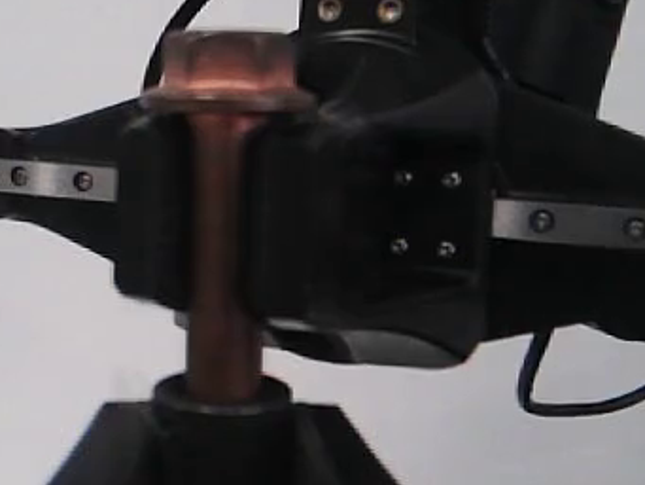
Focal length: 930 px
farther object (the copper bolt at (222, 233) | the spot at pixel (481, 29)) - The spot at pixel (481, 29).
